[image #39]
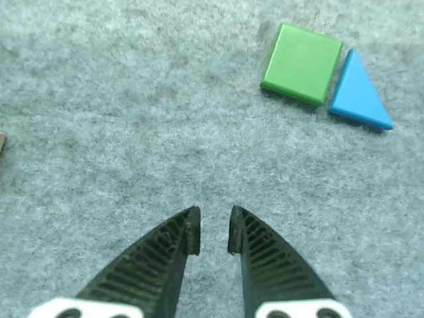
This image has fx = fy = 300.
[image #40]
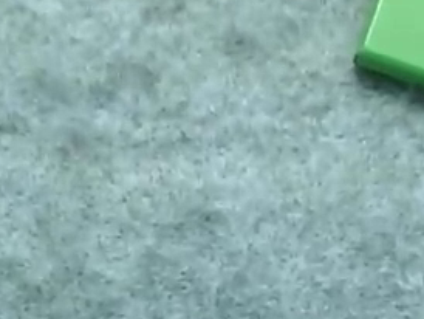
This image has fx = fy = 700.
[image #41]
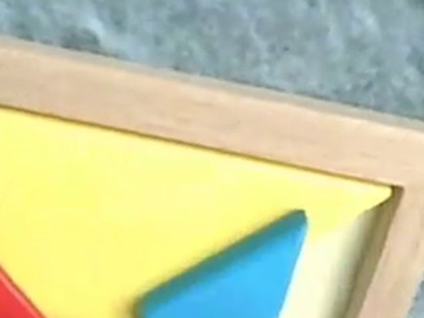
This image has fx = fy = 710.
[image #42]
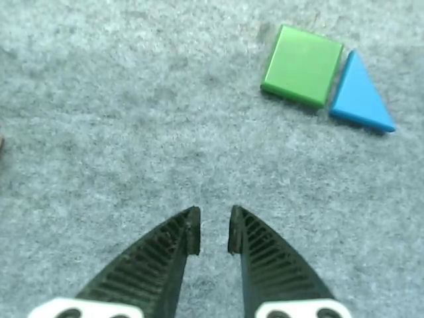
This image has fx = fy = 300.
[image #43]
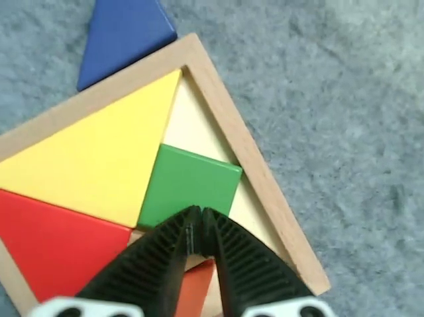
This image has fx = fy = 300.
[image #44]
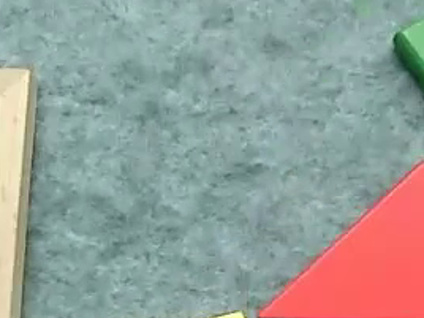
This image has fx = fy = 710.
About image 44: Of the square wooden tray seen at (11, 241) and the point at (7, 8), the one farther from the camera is the point at (7, 8).
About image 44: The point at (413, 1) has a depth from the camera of 23.4 centimetres.
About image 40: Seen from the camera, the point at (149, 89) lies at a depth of 17.1 centimetres.
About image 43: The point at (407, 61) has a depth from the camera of 13.3 centimetres.
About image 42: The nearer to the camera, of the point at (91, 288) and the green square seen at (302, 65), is the point at (91, 288).
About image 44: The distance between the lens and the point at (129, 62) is 23.2 centimetres.
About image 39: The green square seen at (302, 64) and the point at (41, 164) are 15.3 centimetres apart.
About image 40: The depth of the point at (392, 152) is 16.3 centimetres.
